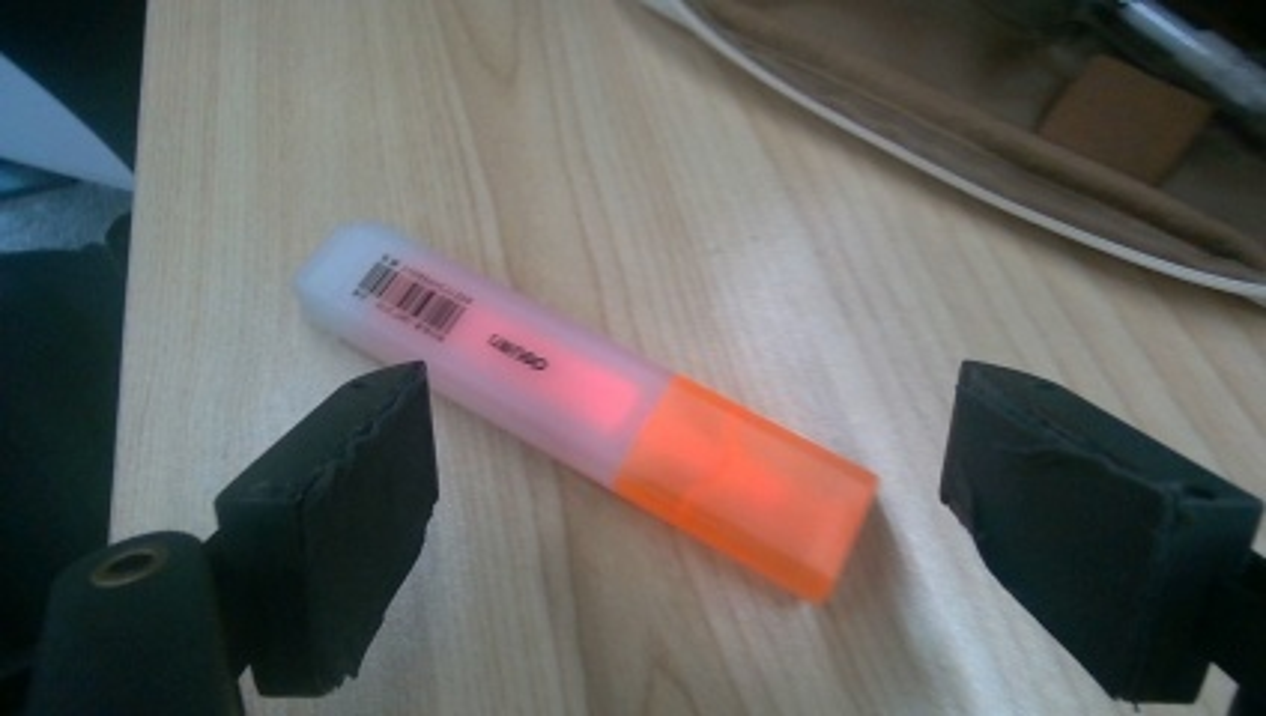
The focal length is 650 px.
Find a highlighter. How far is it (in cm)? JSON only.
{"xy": [598, 404], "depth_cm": 11.7}
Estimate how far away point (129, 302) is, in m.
0.149
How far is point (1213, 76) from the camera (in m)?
0.138
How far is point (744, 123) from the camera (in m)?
0.160
